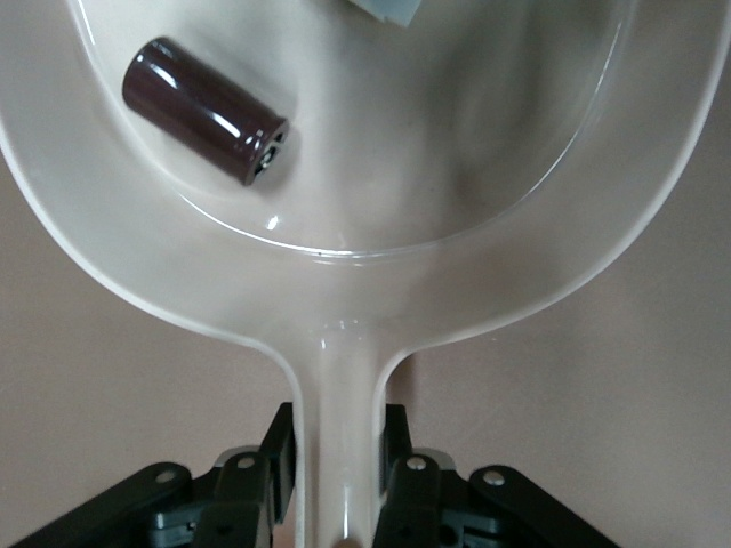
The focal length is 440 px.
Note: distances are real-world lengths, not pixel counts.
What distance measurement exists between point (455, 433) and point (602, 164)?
13.9 cm

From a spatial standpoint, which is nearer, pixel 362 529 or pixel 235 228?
pixel 362 529

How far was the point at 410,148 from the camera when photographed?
17.2cm

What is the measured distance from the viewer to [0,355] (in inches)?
8.53

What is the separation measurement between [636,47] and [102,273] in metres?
0.19

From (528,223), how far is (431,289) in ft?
0.14

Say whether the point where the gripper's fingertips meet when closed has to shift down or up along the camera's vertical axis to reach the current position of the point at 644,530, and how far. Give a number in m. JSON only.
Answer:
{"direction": "down", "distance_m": 0.070}

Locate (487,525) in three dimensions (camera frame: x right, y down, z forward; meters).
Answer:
(0.028, 0.058, 0.104)

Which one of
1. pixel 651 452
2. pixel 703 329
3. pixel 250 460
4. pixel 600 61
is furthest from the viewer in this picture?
pixel 651 452

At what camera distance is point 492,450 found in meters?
0.22

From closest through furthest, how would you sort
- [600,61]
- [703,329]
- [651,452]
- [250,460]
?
[250,460] < [600,61] < [703,329] < [651,452]

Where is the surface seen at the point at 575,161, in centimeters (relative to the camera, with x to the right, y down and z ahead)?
(7.6, -4.3, 16.2)

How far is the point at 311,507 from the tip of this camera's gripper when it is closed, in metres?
0.03

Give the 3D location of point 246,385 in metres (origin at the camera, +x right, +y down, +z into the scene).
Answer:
(-0.060, 0.052, 0.215)

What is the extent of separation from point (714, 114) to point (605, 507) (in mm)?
191

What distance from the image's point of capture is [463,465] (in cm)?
22.4

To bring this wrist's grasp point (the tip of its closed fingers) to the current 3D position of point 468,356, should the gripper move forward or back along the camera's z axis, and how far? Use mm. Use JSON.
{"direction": "forward", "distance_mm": 41}

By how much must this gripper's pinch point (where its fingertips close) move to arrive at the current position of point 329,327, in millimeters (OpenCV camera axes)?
(-3, -46, -11)

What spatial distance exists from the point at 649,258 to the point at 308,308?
14.4 centimetres

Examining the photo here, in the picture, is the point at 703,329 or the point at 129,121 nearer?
the point at 129,121

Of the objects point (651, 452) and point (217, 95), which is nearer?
point (217, 95)

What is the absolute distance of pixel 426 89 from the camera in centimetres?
16.5

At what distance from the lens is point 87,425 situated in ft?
0.75

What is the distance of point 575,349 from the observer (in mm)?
201

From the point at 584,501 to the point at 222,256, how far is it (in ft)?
0.71

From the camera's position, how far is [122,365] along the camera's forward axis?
8.48 inches

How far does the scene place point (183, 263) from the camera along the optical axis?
0.521ft
